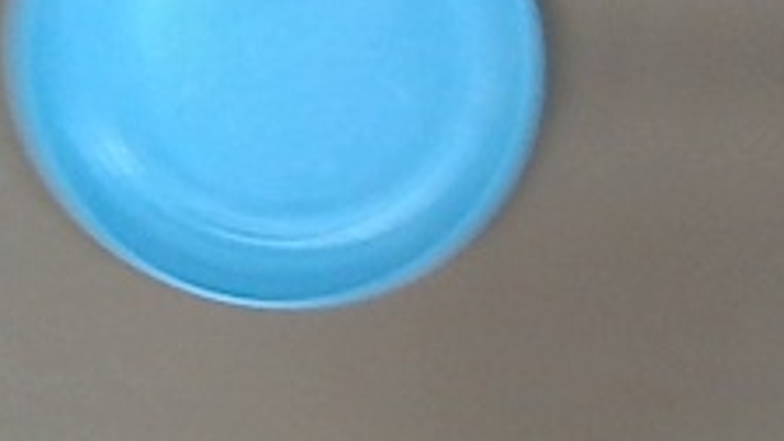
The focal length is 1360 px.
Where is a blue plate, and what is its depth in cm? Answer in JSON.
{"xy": [274, 26], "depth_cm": 53.7}
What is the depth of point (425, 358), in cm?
58.4
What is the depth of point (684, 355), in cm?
59.3
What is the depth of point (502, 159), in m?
0.540
